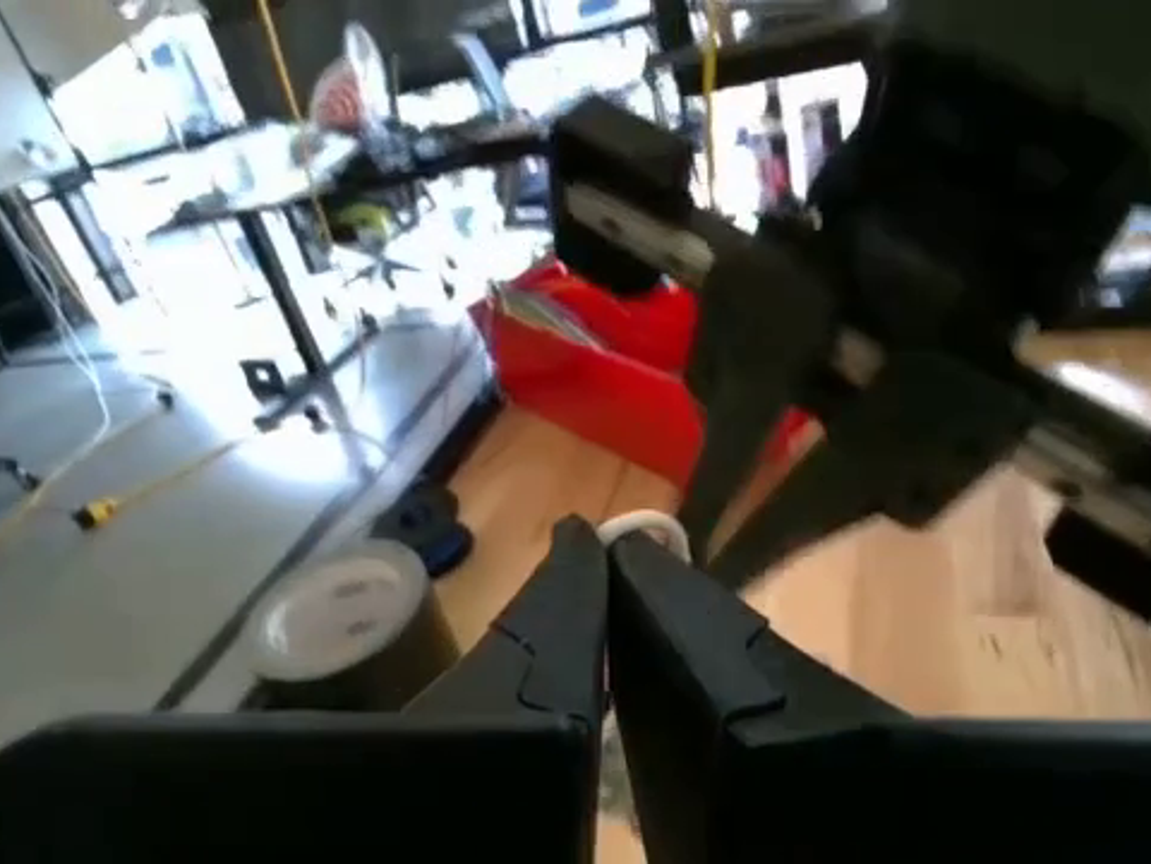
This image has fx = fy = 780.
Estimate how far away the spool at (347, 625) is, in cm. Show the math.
Physical span: about 10.8 cm
Endpoints: (250, 625), (447, 625)
Span in pixels = 447 - 250 = 197 px
Distance from the camera = focal length * physical span / span in pixels = 780 * 10.8 / 197 = 42.8 cm
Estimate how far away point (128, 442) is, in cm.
312.4
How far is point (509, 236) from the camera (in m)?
3.378
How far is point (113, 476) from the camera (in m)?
2.874
